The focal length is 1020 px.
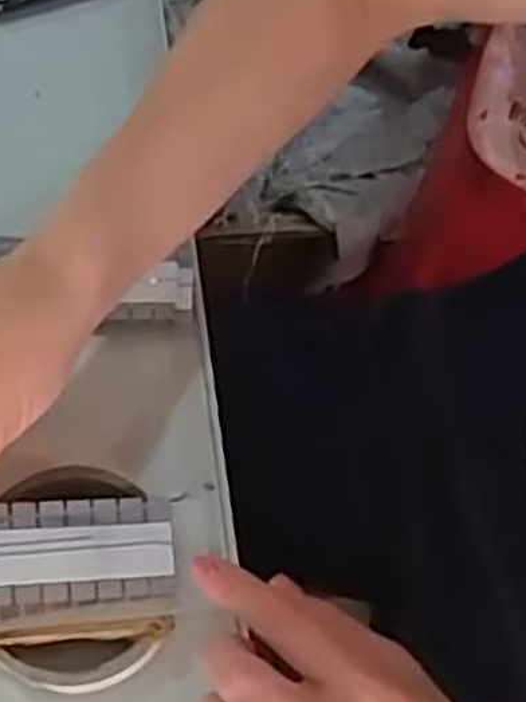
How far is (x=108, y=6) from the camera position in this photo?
0.549 m

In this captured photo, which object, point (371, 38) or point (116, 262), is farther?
point (371, 38)

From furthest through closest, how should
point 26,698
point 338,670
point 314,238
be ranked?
point 314,238
point 26,698
point 338,670

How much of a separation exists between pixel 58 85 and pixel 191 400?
187 mm

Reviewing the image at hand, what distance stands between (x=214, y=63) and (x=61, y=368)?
0.446ft

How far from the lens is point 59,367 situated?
0.377 metres

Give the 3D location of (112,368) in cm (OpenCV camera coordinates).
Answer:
(-6.9, 0.8, 46.2)

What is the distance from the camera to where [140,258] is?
39.7cm

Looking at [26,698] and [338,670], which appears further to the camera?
[26,698]

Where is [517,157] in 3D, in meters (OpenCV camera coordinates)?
(0.223, -0.169, 0.923)

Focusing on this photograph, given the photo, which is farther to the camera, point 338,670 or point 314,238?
point 314,238

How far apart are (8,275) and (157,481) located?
4.79 inches

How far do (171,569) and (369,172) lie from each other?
760mm

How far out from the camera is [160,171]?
0.397 metres

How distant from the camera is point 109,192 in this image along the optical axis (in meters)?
0.386

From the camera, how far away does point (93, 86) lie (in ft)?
1.766

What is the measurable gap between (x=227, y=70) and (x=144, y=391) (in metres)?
0.145

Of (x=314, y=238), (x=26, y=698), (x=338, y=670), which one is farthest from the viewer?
(x=314, y=238)

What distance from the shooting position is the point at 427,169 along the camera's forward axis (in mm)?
1105

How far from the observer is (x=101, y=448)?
448 millimetres

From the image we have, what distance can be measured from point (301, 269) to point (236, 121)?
0.661 m

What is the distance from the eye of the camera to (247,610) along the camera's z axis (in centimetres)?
37.9

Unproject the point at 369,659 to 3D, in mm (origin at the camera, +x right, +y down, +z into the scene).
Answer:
(39, 113, 373)
